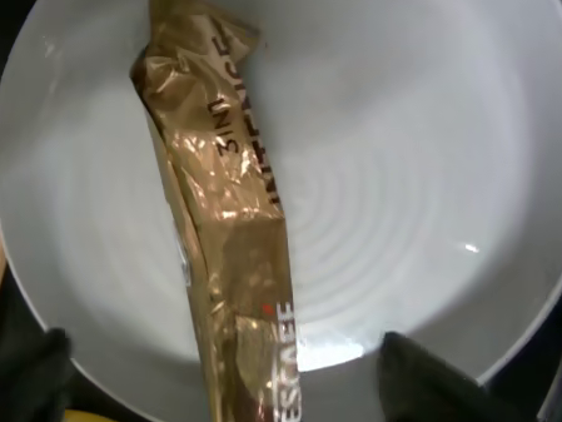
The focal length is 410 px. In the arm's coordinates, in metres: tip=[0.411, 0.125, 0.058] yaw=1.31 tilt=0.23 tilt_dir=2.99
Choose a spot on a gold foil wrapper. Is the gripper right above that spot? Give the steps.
Gold foil wrapper: at (225, 253)
Going straight down, the gripper lands at: (224, 289)
Offset right in the image ≈ 0.000 m
Offset up in the image ≈ 0.011 m
Image right, in the arm's axes = (cos(yaw), sin(yaw)) = (cos(1.31), sin(1.31)) = (0.258, 0.966)
Image up, in the arm's axes = (-sin(yaw), cos(yaw)) = (-0.966, 0.258)
Move = offset right × image right + offset up × image up = 0.000 × (0.258, 0.966) + 0.011 × (-0.966, 0.258) = (-0.011, 0.003) m
New position = tip + move = (0.411, 0.125) + (-0.011, 0.003) = (0.400, 0.128) m
Distance to move = √((-0.011)² + 0.003²) = 0.011 m
Lined up (within 0.02 m)? 0.011 < 0.02, so yes
